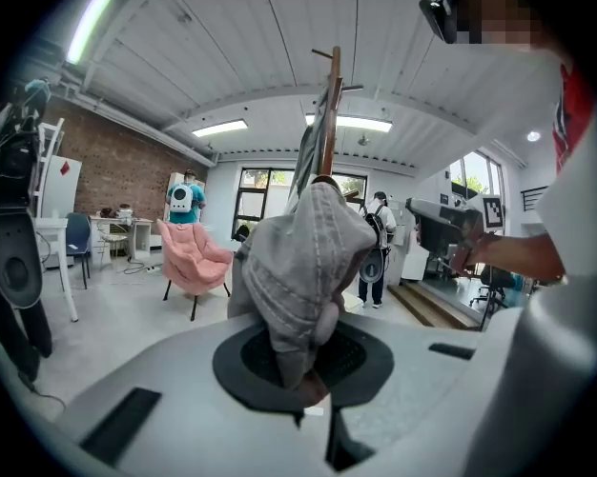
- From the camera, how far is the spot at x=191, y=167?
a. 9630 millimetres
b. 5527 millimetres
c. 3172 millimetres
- c
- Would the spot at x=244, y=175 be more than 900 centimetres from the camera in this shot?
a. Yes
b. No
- b
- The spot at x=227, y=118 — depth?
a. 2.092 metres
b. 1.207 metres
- a
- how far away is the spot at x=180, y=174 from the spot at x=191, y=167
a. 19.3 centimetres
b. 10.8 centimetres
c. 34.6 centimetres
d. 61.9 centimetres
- d
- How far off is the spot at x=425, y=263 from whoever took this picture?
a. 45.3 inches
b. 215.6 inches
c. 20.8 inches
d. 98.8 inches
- d
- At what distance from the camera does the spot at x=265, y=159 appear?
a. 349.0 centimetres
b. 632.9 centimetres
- a
